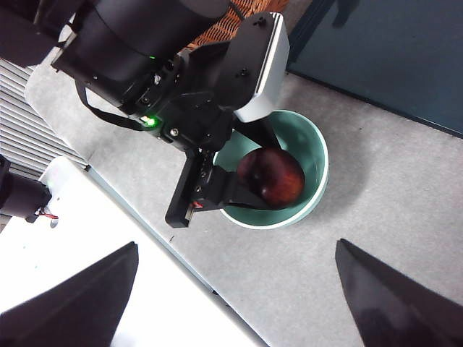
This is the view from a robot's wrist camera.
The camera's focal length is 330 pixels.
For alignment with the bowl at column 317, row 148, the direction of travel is right.
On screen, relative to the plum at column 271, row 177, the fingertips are lower.
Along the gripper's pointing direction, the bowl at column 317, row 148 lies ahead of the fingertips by 18.7 centimeters.
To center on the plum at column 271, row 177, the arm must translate right.
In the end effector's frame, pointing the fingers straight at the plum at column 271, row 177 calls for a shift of 3.1 centimeters right and 3.9 centimeters down.
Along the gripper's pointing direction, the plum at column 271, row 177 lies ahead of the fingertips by 17.0 centimeters.
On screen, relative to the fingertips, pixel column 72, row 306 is lower.
